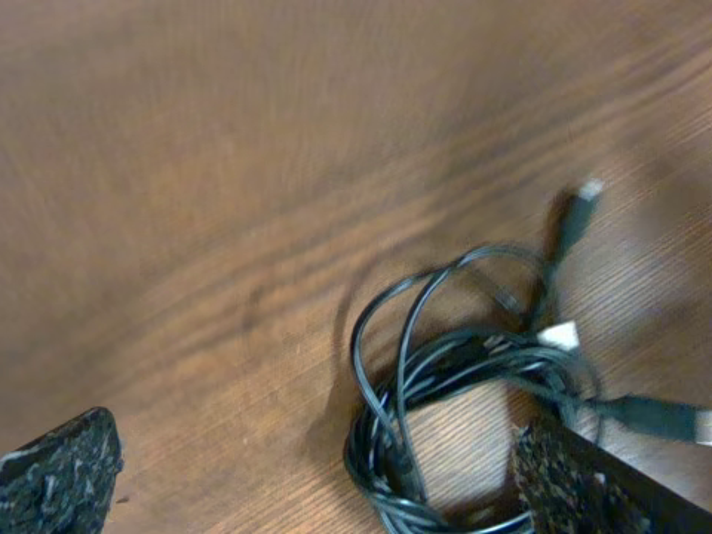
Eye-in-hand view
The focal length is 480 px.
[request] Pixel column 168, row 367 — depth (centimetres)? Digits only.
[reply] 19.5
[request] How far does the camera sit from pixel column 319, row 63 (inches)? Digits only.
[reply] 9.3
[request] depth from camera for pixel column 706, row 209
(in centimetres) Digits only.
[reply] 26.0
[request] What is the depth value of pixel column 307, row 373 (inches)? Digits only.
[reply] 8.1
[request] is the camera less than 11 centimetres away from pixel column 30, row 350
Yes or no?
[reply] No.
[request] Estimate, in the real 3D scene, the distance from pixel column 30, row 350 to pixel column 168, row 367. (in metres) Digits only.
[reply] 0.055
